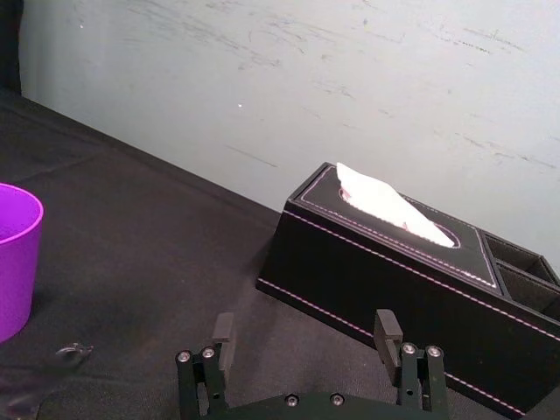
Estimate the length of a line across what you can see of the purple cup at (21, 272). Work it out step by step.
Physical size ≈ 8.7 cm
Opposite edges: (21, 189), (21, 329)
Size in pixels = 329 − 189 = 140 px
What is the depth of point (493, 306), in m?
0.241
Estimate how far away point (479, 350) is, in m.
0.258
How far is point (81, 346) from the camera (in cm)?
21.8
